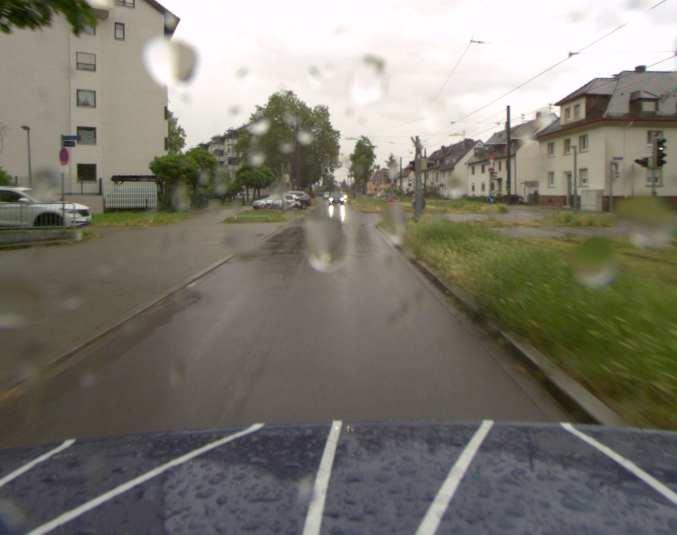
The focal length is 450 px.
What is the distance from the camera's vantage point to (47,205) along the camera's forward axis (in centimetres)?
1546

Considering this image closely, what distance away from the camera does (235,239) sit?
51.0ft

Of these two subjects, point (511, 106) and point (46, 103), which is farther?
point (511, 106)

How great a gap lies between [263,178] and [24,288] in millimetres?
48652

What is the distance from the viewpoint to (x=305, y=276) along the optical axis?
919cm

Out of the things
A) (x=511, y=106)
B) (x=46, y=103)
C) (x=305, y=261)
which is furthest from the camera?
(x=511, y=106)

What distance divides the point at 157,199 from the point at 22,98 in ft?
39.7

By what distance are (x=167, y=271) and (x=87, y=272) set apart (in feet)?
5.24

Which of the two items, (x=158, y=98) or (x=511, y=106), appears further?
(x=511, y=106)

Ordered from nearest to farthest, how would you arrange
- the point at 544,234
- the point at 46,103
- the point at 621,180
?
the point at 544,234, the point at 46,103, the point at 621,180

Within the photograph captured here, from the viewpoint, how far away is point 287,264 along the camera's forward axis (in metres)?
10.6

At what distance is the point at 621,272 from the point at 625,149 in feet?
95.0

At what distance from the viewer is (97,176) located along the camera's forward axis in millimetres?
32721

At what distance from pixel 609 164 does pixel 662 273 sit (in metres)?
28.1

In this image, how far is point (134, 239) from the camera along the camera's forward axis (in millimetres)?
15781

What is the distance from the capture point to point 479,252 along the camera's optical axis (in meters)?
8.97

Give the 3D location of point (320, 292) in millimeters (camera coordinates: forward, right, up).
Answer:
(7841, -323, -385)

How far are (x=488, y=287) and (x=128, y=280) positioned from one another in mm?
6701

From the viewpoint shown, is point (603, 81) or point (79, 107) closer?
point (79, 107)

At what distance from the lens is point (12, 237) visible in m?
13.6

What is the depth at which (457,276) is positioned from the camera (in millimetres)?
7420

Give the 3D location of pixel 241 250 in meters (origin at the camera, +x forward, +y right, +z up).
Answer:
(13.04, -2.84, 0.55)

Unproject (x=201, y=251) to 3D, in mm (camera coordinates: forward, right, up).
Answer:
(12715, -3905, 496)
